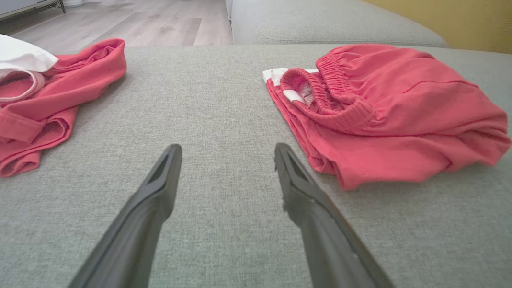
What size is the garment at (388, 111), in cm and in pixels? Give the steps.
Real span ~ 14.9 cm
Endpoints: (294, 134), (481, 90)
Apparent span = sqrt((481 - 294)**2 + (134 - 90)**2) = 192 px
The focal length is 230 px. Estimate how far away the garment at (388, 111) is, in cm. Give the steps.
Depth = focal length * real span / apparent span = 230 * 14.9 / 192 = 17.8 cm
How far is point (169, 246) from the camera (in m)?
0.140
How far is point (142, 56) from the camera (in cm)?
35.9
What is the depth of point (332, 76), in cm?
21.9
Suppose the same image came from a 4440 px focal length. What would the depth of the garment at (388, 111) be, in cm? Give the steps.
Depth = focal length * real span / apparent span = 4440 * 14.9 / 192 = 344.6 cm
